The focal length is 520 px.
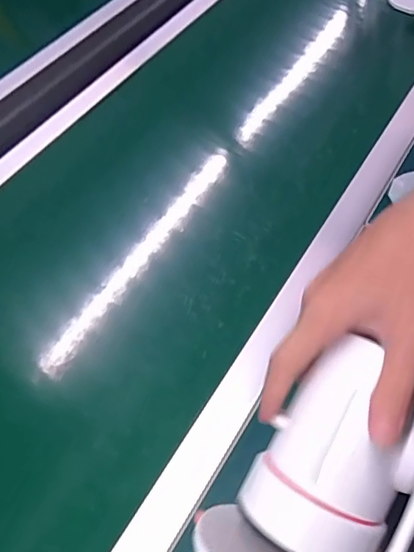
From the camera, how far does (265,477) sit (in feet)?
0.976

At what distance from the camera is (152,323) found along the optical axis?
1.775 ft

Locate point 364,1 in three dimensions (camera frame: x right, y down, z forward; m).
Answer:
(0.587, -0.993, 1.873)

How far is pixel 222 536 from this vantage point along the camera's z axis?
0.965 ft

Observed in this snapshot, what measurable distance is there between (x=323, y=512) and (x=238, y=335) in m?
0.258

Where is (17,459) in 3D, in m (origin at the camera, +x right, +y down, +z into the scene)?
(-0.306, 0.311, 0.935)

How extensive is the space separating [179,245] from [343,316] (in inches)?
14.11

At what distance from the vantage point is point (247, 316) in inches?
20.87

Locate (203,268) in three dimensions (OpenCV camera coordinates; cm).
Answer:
(0.2, -0.6, 57.8)

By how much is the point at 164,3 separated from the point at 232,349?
840 mm

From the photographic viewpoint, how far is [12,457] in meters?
0.929

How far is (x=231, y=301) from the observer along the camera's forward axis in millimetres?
544

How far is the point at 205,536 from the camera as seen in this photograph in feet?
0.971

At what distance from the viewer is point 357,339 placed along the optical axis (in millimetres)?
289

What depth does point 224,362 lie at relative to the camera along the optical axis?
50.9cm
